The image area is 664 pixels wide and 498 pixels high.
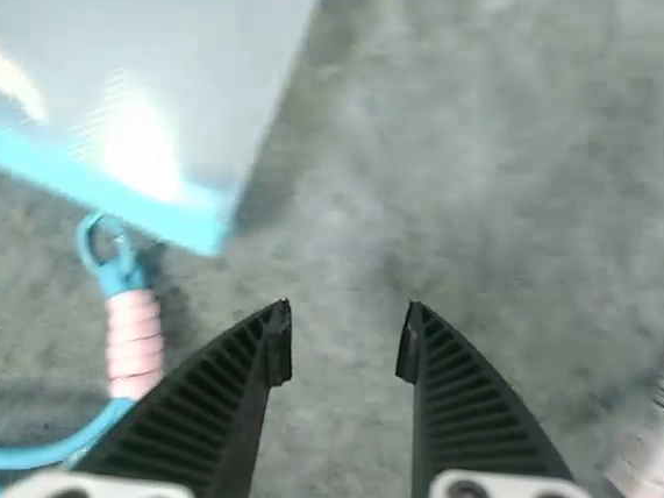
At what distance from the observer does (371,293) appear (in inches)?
7.16

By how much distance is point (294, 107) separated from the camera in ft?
0.550

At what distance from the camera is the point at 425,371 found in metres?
0.106

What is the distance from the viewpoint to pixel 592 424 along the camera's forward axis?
0.198 m

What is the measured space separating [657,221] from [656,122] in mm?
34

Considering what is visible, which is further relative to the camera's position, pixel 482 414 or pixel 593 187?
pixel 593 187

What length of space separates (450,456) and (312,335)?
10.2cm

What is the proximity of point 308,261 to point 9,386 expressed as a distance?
0.109 m

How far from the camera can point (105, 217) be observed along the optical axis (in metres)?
0.170

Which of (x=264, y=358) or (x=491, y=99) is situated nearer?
(x=264, y=358)

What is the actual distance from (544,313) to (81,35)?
0.178m

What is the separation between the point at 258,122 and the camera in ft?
0.551

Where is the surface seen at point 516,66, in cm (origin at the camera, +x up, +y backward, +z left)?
(6.0, -17.0, -6.1)

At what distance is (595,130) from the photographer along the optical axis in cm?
17.6

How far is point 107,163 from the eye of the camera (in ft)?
0.549

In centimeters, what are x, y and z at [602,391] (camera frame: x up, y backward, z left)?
(-5.3, -19.5, -10.1)

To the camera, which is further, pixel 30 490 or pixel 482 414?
pixel 482 414
